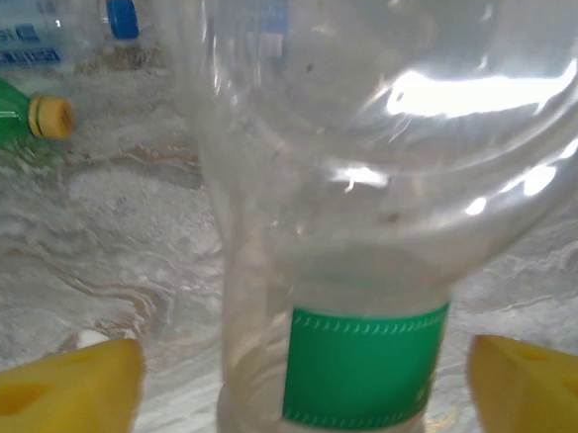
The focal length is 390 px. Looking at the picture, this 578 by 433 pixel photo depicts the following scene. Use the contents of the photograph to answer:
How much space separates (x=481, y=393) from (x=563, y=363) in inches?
0.83

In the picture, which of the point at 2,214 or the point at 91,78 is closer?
the point at 2,214

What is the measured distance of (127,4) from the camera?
31.7 centimetres

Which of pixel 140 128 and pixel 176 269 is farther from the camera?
pixel 140 128

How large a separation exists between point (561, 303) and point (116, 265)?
39.5cm

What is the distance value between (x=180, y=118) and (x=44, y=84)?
11.8cm

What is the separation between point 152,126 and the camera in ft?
1.110

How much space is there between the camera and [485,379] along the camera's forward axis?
0.084 meters

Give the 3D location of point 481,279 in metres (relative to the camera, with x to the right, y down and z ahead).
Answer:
(0.175, 0.057, 0.348)

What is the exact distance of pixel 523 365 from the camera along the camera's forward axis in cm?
7.2

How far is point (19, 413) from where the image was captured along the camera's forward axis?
6.1 centimetres

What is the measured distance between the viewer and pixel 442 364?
0.323 m

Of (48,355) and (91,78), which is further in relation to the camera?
(91,78)

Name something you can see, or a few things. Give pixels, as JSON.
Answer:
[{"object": "clear bottle", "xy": [372, 195]}]

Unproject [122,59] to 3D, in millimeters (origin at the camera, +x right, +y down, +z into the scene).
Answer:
(-150, -141, 350)

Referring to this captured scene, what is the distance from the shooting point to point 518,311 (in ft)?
1.133

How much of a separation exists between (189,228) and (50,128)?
125 mm

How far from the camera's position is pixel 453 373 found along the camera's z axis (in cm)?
32.3
